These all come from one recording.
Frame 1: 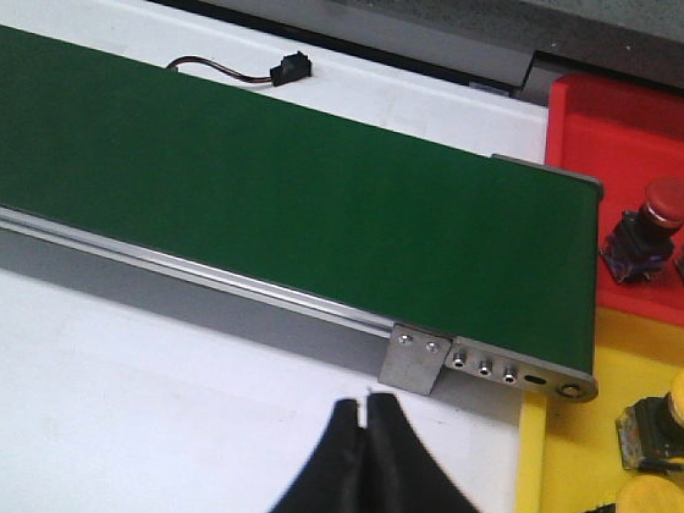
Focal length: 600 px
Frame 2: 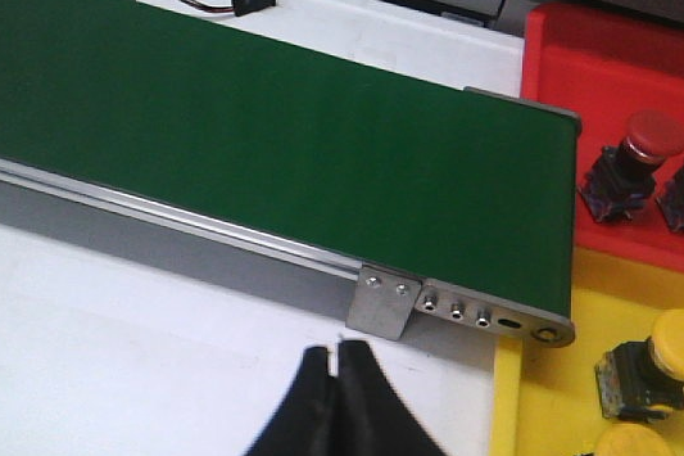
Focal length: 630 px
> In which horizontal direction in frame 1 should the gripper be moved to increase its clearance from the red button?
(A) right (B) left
B
